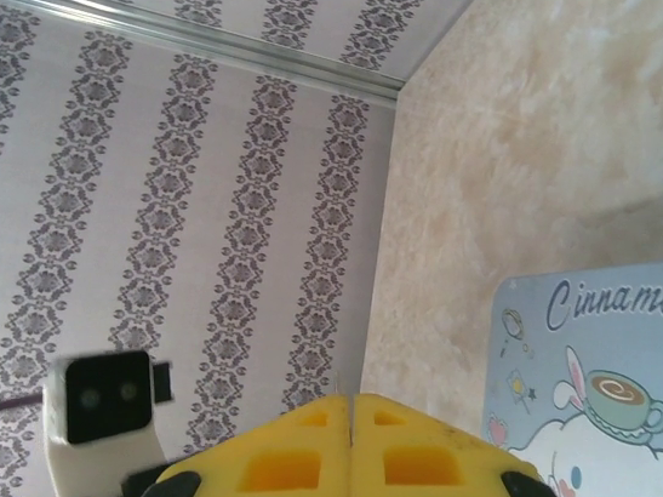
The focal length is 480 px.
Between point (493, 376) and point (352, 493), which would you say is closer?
point (352, 493)

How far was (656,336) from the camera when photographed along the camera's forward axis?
0.518 ft

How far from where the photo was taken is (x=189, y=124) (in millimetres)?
770

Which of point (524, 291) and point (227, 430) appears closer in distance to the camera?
point (524, 291)

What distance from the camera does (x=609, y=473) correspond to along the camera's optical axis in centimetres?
16.8

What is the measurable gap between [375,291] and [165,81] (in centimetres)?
47.4

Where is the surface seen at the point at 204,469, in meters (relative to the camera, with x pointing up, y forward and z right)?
(-0.030, 0.066, -0.017)

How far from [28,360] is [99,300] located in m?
0.120

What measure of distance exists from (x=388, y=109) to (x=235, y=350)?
0.485m

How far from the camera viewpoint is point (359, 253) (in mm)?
801

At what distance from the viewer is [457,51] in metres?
0.575

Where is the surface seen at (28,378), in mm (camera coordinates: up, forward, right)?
(-180, 674, -419)

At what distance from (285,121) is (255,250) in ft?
0.739

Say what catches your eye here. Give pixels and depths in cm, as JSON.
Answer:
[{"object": "key", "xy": [337, 382], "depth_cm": 76.8}]

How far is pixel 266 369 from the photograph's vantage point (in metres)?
0.749

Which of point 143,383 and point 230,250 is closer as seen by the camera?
point 143,383

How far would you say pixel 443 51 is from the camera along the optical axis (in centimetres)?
62.2

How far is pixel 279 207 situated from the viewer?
0.788 m
